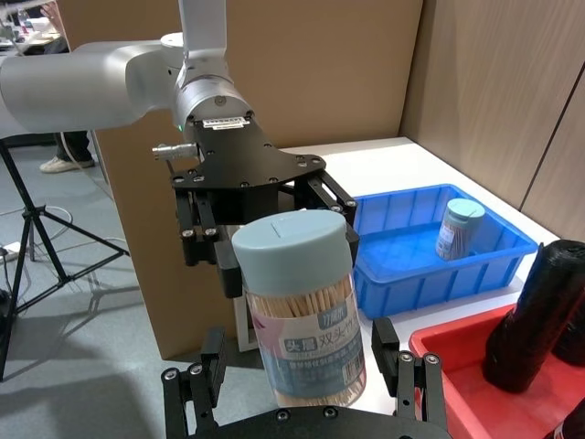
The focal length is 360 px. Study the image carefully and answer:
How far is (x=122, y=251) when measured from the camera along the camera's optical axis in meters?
1.286

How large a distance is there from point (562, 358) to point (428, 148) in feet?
1.878

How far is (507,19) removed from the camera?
607mm

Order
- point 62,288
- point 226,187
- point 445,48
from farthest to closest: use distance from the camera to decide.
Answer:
1. point 62,288
2. point 445,48
3. point 226,187

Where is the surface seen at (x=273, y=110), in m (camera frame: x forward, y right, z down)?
(0.807, -0.038, -0.247)

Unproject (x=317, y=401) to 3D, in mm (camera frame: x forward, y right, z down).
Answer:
(149, 11, 75)

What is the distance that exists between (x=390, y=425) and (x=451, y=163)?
2.560ft

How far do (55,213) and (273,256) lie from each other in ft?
6.681

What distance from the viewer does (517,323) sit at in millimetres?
319

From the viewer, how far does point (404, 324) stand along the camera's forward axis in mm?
425

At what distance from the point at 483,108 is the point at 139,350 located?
3.703 feet

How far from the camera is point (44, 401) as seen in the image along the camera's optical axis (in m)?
0.996

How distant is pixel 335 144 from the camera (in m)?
0.883

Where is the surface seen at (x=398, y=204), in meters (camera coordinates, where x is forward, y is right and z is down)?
(0.555, 0.165, -0.024)

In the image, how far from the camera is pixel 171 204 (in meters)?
0.798

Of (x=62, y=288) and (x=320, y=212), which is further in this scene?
(x=62, y=288)

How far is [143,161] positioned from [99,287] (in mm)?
835

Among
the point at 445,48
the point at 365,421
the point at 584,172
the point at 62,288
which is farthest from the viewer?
the point at 62,288

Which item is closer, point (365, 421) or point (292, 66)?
point (365, 421)

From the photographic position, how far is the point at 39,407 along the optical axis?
3.224 ft

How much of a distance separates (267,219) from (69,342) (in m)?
1.274

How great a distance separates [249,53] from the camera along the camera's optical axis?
72.5 centimetres

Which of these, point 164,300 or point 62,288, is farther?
point 62,288
